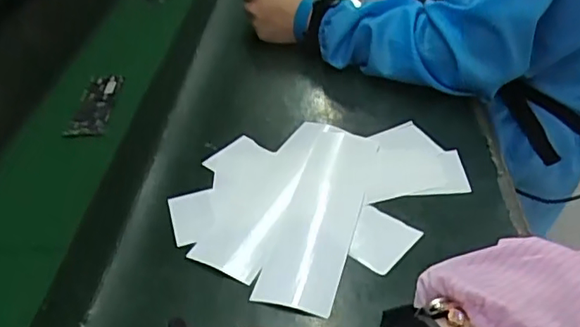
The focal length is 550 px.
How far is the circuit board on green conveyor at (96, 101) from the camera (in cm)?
66.4
